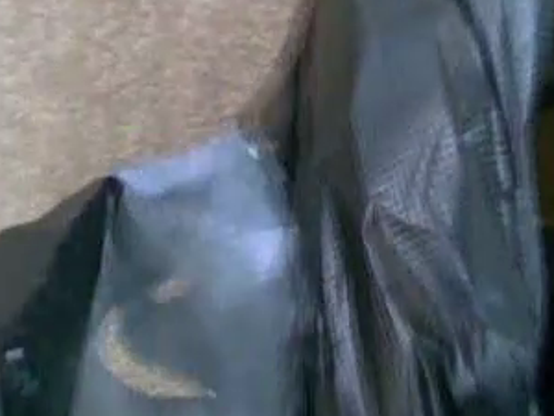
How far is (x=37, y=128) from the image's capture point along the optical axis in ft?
1.055

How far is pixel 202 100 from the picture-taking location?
35.9 centimetres

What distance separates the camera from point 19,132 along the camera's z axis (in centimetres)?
31.8

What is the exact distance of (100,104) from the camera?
337 mm

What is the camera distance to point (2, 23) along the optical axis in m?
0.322

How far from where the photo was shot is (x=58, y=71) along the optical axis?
1.083 feet

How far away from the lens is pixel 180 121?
0.353 meters

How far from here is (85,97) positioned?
0.334 metres
